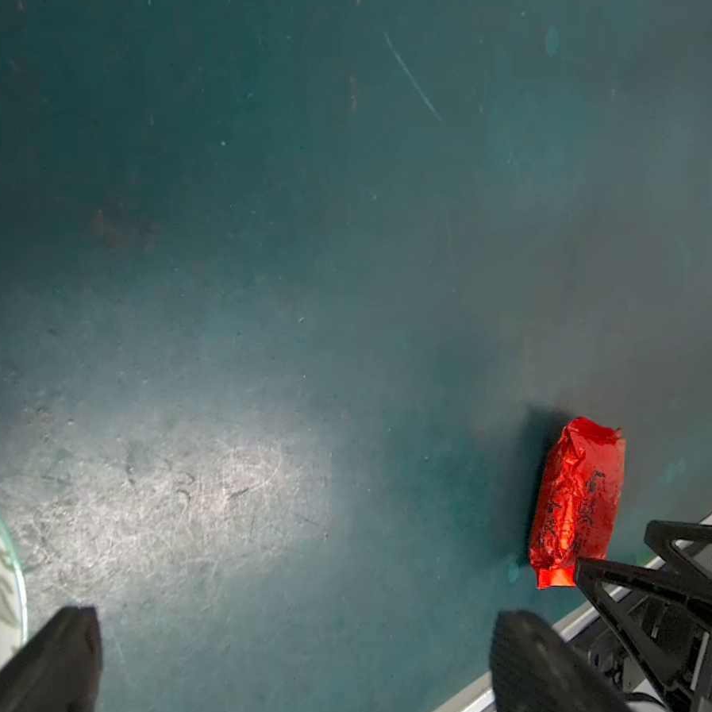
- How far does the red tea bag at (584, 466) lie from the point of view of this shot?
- approximately 297 millimeters
